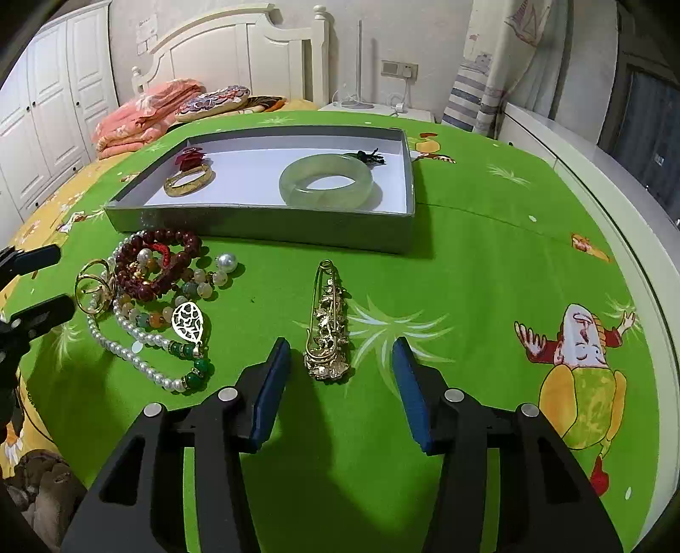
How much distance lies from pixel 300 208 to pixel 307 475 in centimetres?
14.4

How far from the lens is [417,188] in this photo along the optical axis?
0.228 metres

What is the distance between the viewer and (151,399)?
0.348ft

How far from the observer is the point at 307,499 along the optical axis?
0.271ft

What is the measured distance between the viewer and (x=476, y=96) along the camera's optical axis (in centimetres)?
68.2

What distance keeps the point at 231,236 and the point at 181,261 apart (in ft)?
0.149

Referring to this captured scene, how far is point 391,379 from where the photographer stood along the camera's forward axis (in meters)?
0.119

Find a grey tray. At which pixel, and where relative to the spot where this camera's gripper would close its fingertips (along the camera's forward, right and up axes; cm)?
(264,224), offset (3.9, -5.3, 7.5)

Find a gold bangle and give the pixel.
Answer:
[188, 180]

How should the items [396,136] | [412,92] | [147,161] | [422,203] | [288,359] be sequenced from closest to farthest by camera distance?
[288,359] → [422,203] → [396,136] → [147,161] → [412,92]

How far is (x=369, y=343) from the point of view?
0.131 m

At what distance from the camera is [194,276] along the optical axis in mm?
151

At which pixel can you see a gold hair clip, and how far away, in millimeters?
(328, 323), 134 millimeters

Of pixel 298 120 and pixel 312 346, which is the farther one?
pixel 298 120

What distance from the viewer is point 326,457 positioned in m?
0.096

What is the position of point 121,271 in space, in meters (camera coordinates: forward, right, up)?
(0.143, -0.163, 0.008)

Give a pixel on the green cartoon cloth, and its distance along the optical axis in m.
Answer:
[488,276], 0.159 m

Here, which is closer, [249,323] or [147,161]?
[249,323]

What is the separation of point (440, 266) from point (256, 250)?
0.415 ft

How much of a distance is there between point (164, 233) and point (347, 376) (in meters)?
0.184

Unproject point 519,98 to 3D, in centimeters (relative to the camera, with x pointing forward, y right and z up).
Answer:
(51.7, 54.5, 56.1)

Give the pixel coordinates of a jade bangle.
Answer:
[326,180]
